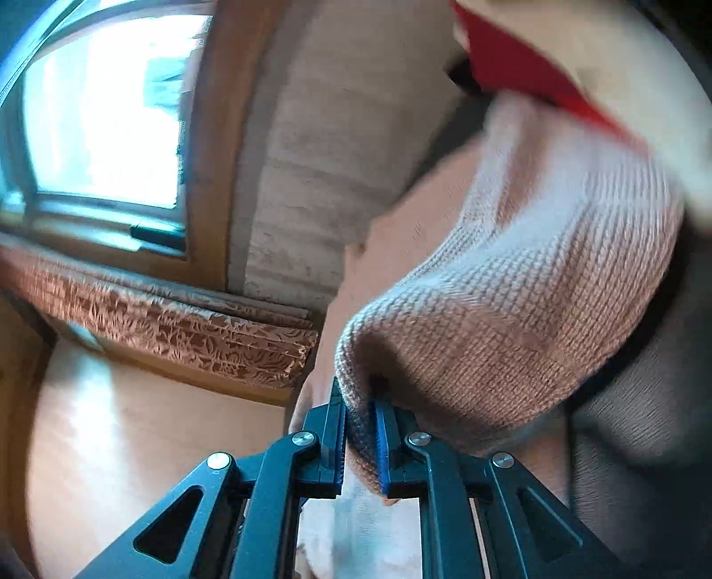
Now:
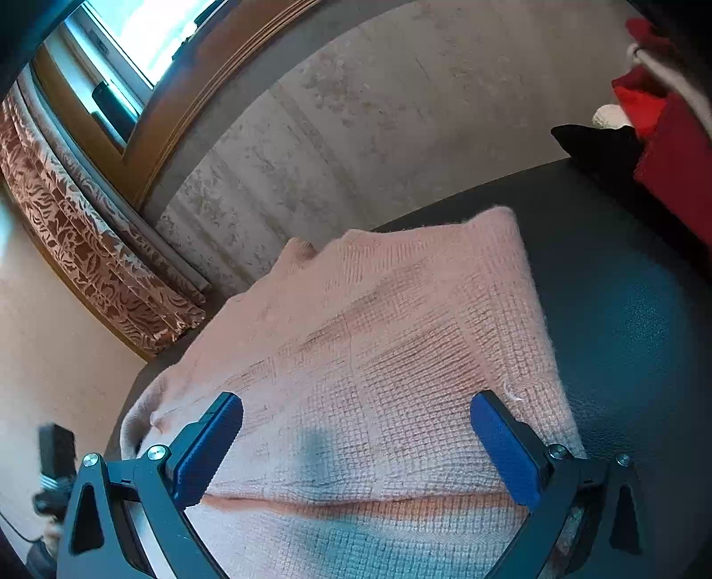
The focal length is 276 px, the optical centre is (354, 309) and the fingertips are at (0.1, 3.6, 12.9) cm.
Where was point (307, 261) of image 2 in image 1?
[363, 254]
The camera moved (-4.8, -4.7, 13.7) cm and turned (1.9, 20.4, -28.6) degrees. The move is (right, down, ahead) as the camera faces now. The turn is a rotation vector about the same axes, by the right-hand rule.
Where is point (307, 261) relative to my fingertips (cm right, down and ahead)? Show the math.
In image 1: (363, 254)
Lens distortion: too large to triangulate
Depth by eye: about 33.0 cm
Right of the camera: about -5.7 cm
Down from the camera: about -5.9 cm
Offset = (right, down, depth) - fingertips = (-5.7, -5.9, 33.0) - (0.1, 3.6, 12.9) = (-5.8, -9.5, 20.1) cm
Between the fingers? no
